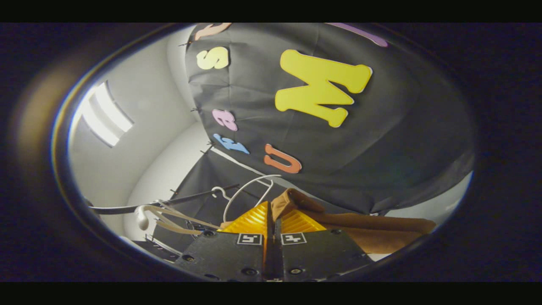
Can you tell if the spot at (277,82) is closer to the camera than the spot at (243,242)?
No
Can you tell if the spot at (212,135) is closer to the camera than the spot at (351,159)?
No
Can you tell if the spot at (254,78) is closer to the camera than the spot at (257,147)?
Yes
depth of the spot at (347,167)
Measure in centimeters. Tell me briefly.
58.2 centimeters, roughly.
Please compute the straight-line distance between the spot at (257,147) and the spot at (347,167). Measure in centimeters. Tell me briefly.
~55.5 centimeters
